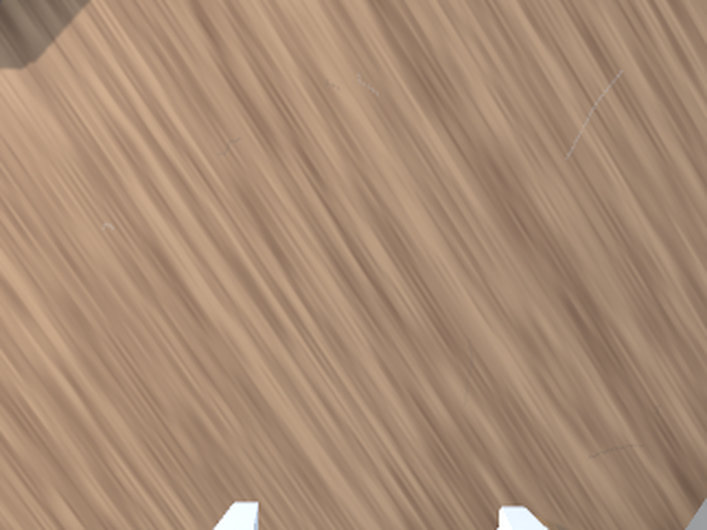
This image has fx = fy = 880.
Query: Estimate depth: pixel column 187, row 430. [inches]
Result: 11.0 inches
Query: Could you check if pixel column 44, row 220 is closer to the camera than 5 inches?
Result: no
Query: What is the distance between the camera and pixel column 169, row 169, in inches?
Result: 10.5 inches
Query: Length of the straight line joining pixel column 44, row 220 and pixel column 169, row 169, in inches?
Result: 1.6 inches
